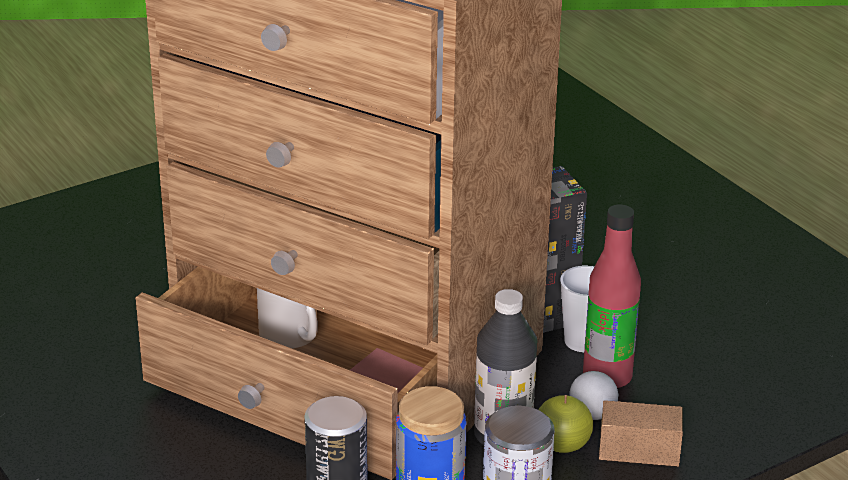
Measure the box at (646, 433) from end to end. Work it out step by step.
True size ~ 8.9 cm
Edge pixels: (601, 430), (681, 436)
Apparent size = sqrt((681 - 601)**2 + (436 - 430)**2) = 80 px
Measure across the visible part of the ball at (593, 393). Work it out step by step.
True size ~ 4.2 cm
Edge pixels: (584, 403), (609, 377)
Apparent size = sqrt((609 - 584)**2 + (403 - 377)**2) = 36 px
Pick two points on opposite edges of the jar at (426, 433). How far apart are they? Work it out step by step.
True size ~ 7.3 cm
Edge pixels: (396, 433), (465, 433)
Apparent size = 465 - 396 = 69 px
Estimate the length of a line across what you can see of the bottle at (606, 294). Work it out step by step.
True size ~ 5.9 cm
Edge pixels: (588, 293), (639, 297)
Apparent size = sqrt((639 - 588)**2 + (297 - 293)**2) = 51 px
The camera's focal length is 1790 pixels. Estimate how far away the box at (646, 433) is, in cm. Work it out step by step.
Depth = focal length * true size / apparent size = 1790 * 8.9 / 80 = 199.1 cm
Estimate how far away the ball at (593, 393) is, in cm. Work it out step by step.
Depth = focal length * true size / apparent size = 1790 * 4.2 / 36 = 208.8 cm
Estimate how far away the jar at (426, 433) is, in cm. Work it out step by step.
Depth = focal length * true size / apparent size = 1790 * 7.3 / 69 = 189.4 cm
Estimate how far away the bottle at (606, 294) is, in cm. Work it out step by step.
Depth = focal length * true size / apparent size = 1790 * 5.9 / 51 = 207.1 cm
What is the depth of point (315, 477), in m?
1.91
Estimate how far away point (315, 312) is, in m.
2.11
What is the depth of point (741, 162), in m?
3.88
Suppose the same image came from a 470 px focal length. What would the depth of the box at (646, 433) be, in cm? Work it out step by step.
Depth = focal length * true size / apparent size = 470 * 8.9 / 80 = 52.3 cm
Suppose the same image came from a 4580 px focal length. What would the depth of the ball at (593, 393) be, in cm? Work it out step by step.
Depth = focal length * true size / apparent size = 4580 * 4.2 / 36 = 534.3 cm
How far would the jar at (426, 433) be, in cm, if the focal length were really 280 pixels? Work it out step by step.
Depth = focal length * true size / apparent size = 280 * 7.3 / 69 = 29.6 cm
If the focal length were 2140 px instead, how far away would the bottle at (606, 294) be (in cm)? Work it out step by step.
Depth = focal length * true size / apparent size = 2140 * 5.9 / 51 = 247.6 cm
